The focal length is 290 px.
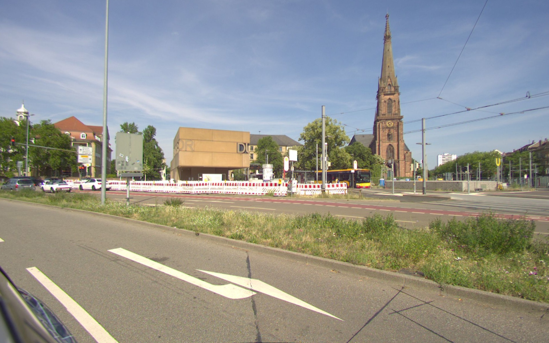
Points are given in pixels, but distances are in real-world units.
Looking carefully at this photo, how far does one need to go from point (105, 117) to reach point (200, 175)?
25.7 m

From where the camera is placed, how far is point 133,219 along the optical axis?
889 cm

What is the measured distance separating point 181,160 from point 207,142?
3891 millimetres

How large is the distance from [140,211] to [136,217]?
1.41 meters

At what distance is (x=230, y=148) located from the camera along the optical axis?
37.3m

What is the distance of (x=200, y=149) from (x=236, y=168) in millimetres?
5136

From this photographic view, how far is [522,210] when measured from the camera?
548 inches

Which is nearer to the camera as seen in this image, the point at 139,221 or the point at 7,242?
the point at 7,242

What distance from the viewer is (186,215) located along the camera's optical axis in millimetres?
9982

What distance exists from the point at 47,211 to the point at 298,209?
11610mm

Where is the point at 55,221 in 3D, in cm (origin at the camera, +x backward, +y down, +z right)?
(-984, 170, -742)

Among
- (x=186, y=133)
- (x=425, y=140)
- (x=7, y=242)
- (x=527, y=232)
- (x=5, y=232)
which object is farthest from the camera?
(x=186, y=133)

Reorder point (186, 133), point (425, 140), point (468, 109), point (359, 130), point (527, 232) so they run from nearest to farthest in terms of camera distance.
point (527, 232) < point (468, 109) < point (359, 130) < point (425, 140) < point (186, 133)

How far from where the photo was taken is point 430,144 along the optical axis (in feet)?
90.8

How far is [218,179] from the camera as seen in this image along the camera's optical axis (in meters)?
37.3

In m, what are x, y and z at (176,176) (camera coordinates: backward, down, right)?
(-38.06, 0.80, -12.54)

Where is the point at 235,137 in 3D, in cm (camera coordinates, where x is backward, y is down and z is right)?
(-3770, -420, -457)

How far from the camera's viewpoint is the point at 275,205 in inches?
607

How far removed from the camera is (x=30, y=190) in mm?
22755

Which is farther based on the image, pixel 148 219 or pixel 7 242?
pixel 148 219

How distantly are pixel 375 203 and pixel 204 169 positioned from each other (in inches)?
1077

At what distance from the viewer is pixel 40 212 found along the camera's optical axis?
495 inches

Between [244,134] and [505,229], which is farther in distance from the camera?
[244,134]
